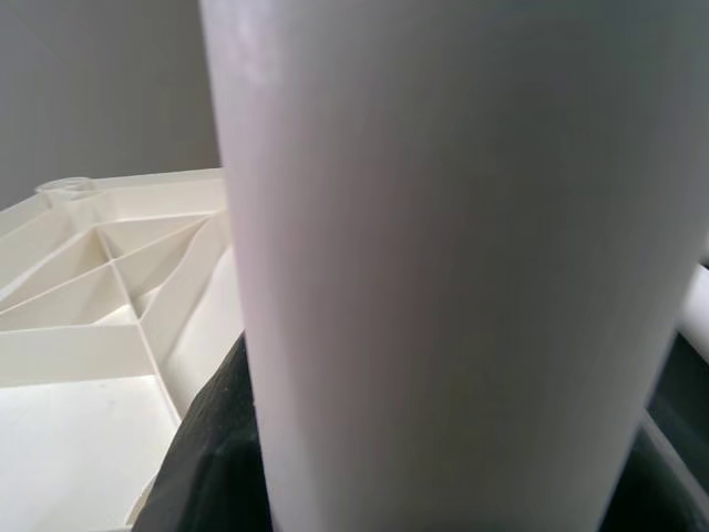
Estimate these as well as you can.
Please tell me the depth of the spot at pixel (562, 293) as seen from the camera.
~4.7 cm.
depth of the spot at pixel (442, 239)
~4.5 cm.
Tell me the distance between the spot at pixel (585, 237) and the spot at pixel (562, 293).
~0.6 cm.
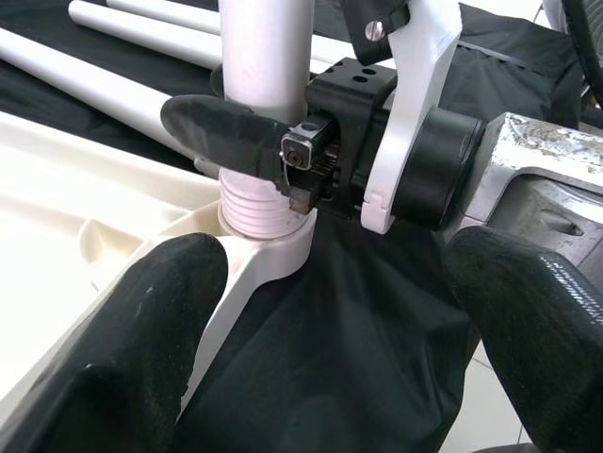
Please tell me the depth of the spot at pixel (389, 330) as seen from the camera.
~21.0 cm.
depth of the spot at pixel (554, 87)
~44.9 cm.
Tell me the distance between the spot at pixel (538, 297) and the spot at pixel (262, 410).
~15.1 cm.
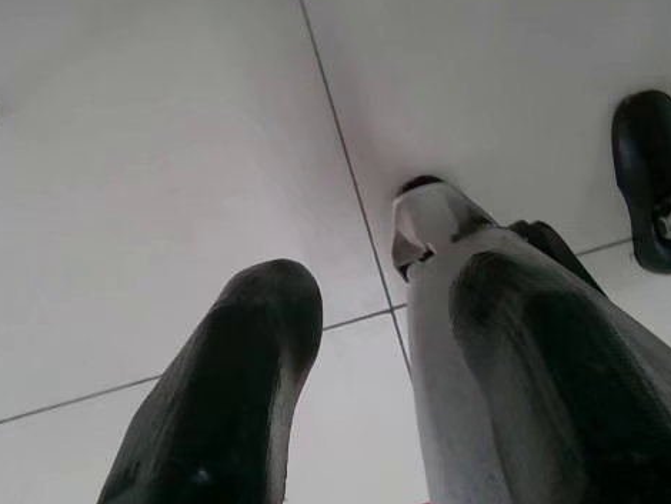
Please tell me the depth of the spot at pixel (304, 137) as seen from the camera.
~60.5 cm.
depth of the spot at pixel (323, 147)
~60.6 cm.
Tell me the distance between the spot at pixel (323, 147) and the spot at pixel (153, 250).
~21.8 cm.
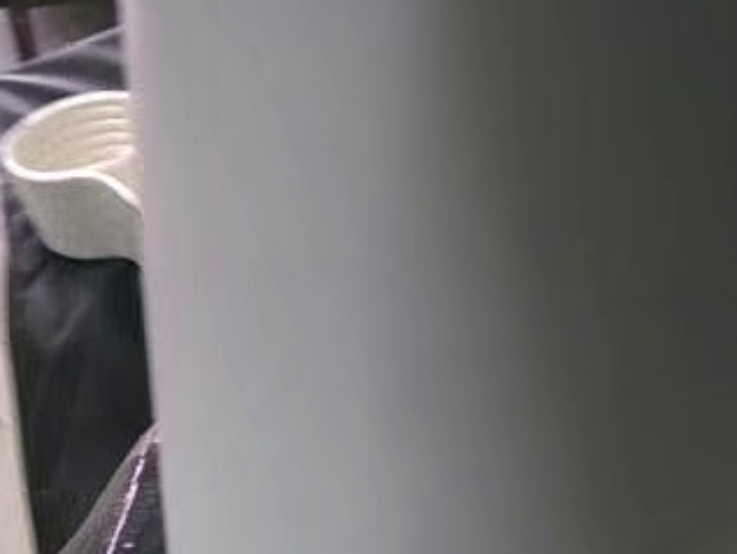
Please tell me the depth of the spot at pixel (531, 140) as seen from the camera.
~4.7 cm.
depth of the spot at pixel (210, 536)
~6.2 cm.
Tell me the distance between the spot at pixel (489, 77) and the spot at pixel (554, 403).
~1.7 cm.
